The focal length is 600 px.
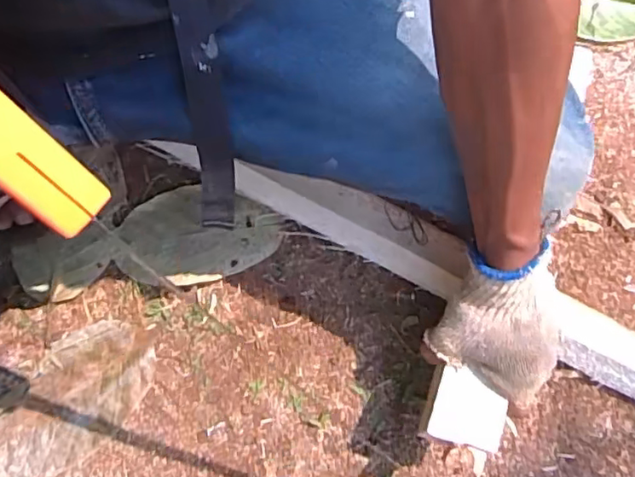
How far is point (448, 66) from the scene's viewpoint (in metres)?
0.340

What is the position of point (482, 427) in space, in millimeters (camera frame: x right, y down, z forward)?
(128, 146, 457)

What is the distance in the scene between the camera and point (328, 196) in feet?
1.858

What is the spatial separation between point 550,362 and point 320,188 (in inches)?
9.95

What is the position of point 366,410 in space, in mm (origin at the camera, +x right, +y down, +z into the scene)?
(45, 160, 555)

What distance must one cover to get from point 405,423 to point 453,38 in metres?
0.360

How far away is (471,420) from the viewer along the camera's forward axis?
45.9 centimetres

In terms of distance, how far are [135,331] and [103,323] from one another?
3.2 centimetres

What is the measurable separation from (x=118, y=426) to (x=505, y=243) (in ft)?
1.256

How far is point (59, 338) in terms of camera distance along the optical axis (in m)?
0.567

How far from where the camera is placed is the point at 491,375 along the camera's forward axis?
0.458m

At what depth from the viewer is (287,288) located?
582 millimetres

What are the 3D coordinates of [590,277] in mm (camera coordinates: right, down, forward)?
(267, 39, 580)

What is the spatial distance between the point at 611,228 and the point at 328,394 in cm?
32.5

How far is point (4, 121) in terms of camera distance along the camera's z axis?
0.205 m

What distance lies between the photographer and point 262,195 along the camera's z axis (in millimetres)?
575

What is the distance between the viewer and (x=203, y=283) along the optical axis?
1.891ft

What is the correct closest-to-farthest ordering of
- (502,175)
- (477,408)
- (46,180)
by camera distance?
(46,180) → (502,175) → (477,408)

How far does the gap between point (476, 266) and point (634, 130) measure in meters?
0.328

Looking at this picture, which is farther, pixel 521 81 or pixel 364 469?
pixel 364 469

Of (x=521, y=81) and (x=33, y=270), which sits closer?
(x=521, y=81)

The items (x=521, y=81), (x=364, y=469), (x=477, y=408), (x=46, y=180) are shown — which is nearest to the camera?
(x=46, y=180)

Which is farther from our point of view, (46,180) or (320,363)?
(320,363)
